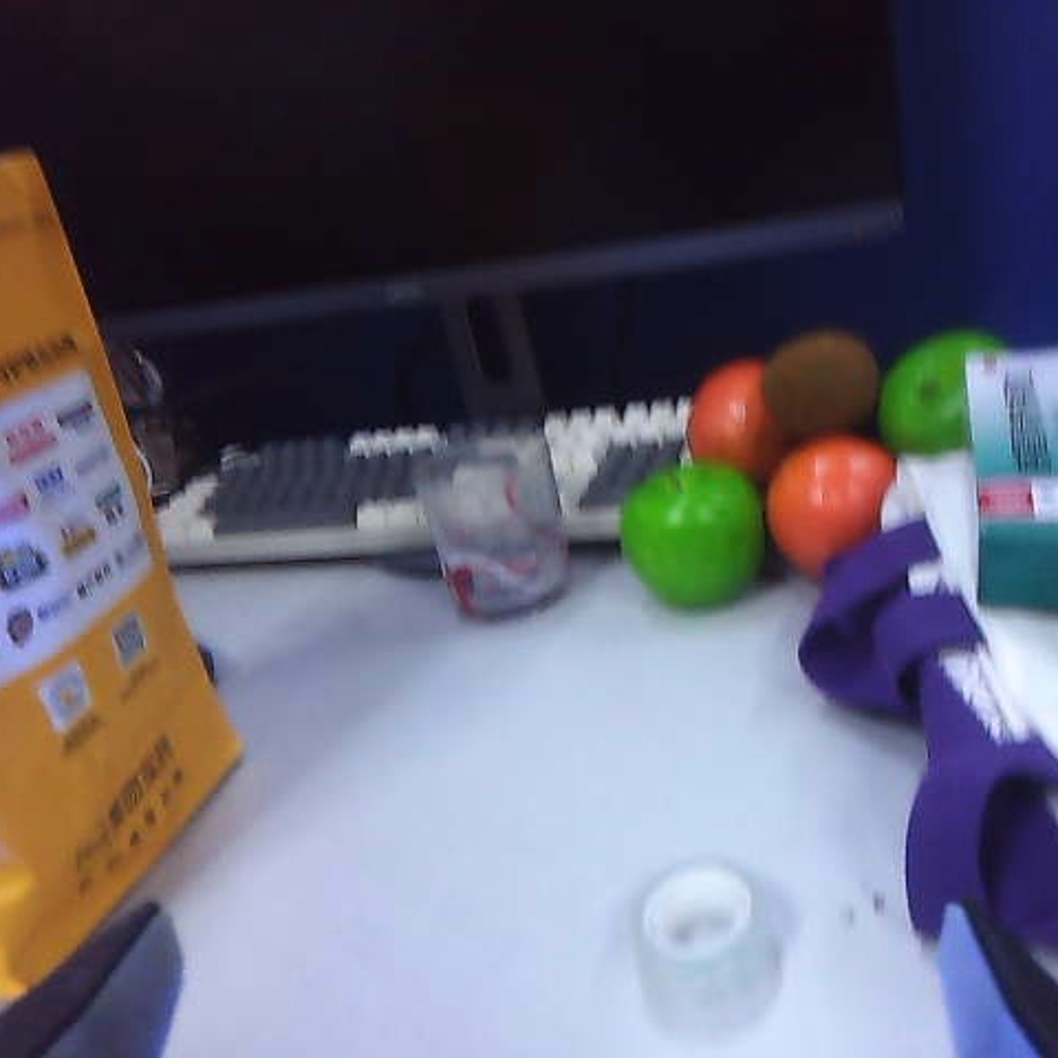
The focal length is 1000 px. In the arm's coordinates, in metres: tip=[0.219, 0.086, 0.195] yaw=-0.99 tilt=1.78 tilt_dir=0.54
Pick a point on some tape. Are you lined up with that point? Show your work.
Tape: pixel (710, 946)
Where the gripper would land if it went straight down: below the picture
Offset right in the picture ≈ -0.008 m
Offset up in the picture ≈ 0.186 m
Picture right, in the arm's axes = (cos(yaw), sin(yaw)) = (cos(-0.99), sin(-0.99)) = (0.549, -0.836)
Picture up, in the arm's axes = (-sin(yaw), cos(yaw)) = (0.836, 0.549)
Move = offset right * picture right + offset up * picture up = -0.008 * (0.549, -0.836) + 0.186 * (0.836, 0.549) = (0.151, 0.109) m
Goal = tip + move = (0.219, 0.086) + (0.151, 0.109) = (0.370, 0.195) m
Length of the move = sqrt(0.151^2 + 0.109^2) = 0.186 m
Lined up (within 0.02 m)? 0.186 >= 0.02, so no
